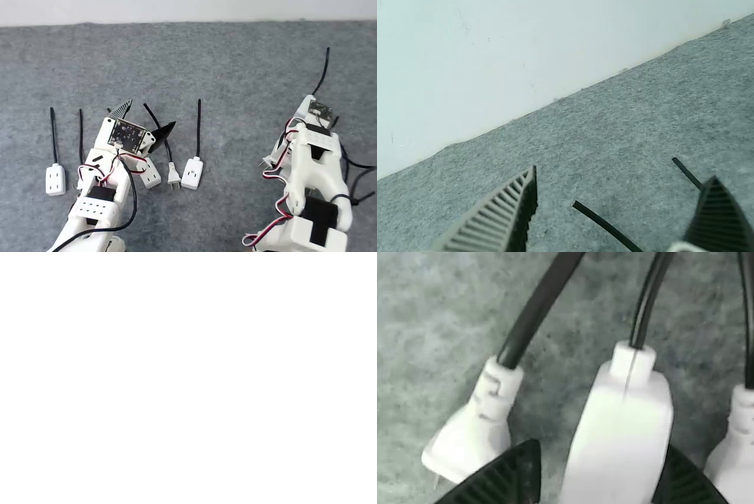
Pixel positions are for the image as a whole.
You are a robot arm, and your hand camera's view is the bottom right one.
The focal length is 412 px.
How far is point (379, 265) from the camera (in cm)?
11.0
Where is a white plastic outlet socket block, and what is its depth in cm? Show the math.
Pixel: (617, 461)
Opposite edges: (571, 446), (659, 474)
Size in the image = √((659 - 571)² + (474 - 446)²) = 92 px
Real size ≈ 2.4 cm
Depth = focal length × real size / size in the image = 412 × 2.4 / 92 = 10.7 cm
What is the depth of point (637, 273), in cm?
10.8
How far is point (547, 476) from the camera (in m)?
0.132
